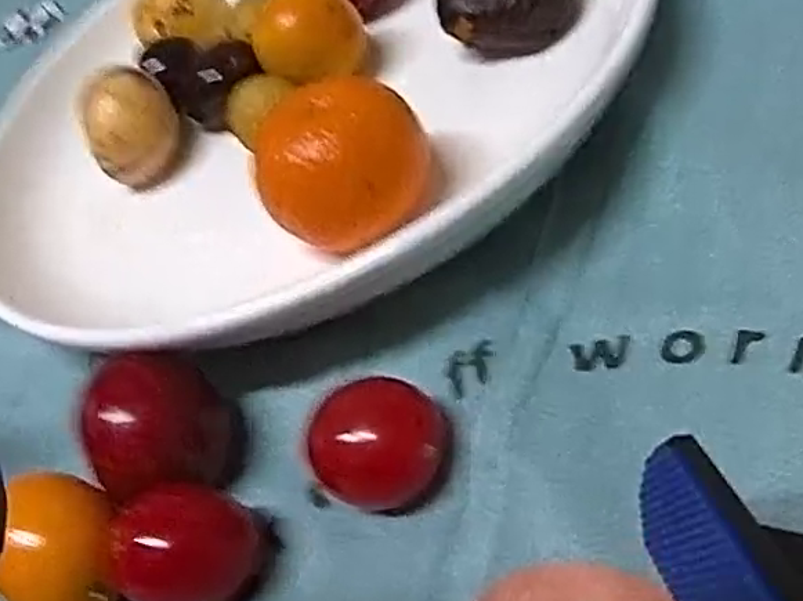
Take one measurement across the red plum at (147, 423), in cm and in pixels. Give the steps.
Actual size ≈ 3.8 cm
Opposite edges: (78, 433), (234, 412)
Size in pixels = √((234 - 78)² + (433 - 412)²) = 157 px
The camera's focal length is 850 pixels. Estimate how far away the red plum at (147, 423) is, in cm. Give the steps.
Distance = focal length × actual size / size in pixels = 850 × 3.8 / 157 = 20.6 cm
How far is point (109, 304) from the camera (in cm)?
25.7
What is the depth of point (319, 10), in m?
0.269
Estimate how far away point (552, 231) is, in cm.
20.9
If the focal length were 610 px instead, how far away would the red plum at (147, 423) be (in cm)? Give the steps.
Distance = focal length × actual size / size in pixels = 610 × 3.8 / 157 = 14.8 cm
